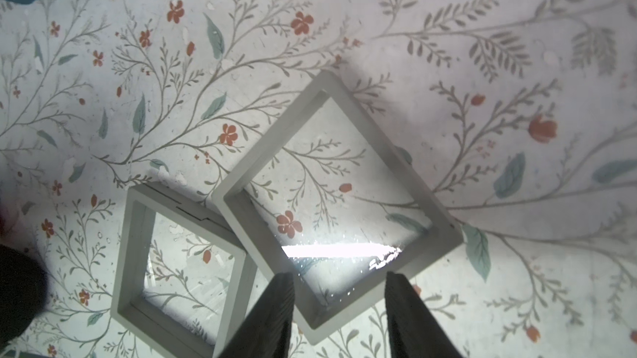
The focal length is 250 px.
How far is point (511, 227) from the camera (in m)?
0.13
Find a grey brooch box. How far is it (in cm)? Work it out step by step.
Position in the image: (320, 319)
Opposite edges: (251, 256), (398, 152)
Size in pixels = √((398 - 251)² + (256 - 152)²) = 180 px
Real size ≈ 11.1 cm
Depth = focal length · real size / size in pixels = 250 · 11.1 / 180 = 15.4 cm
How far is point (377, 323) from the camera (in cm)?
15.8
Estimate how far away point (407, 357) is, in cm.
7.7
